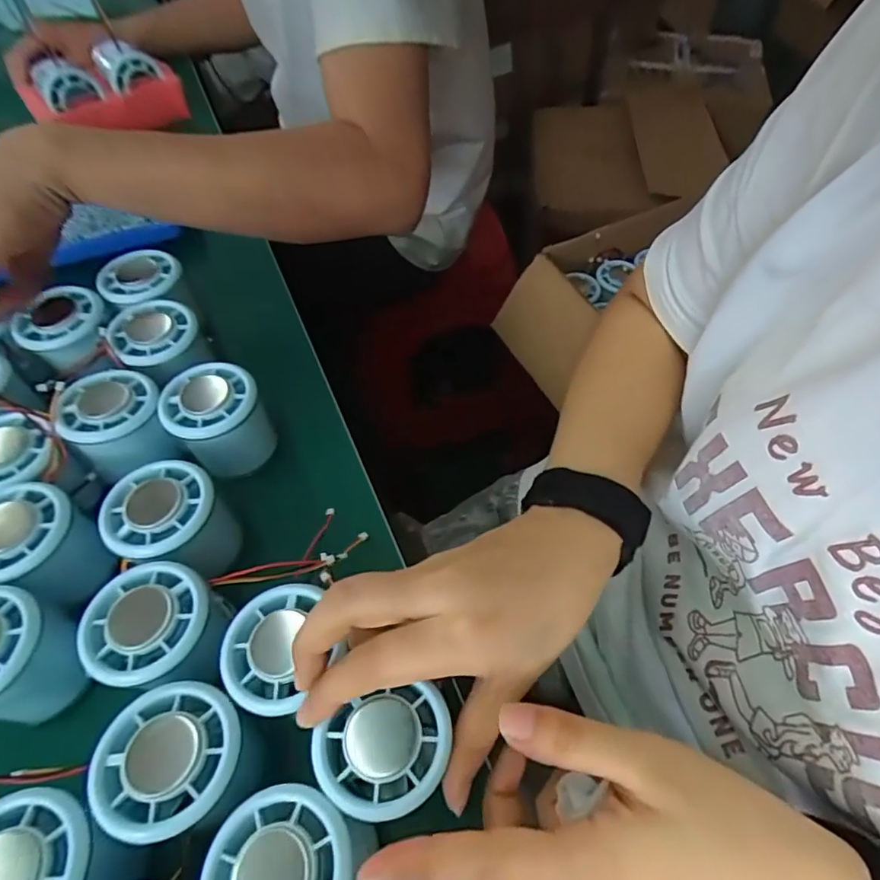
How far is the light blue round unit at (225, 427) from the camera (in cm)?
35.4
